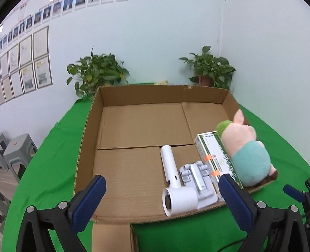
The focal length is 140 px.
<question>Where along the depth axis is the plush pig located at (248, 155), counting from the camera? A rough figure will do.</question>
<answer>The camera is 289 mm from the plush pig located at (248, 155).</answer>
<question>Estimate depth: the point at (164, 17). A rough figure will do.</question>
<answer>About 1015 mm.</answer>
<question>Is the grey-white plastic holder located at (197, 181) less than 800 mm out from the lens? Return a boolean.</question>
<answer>True</answer>
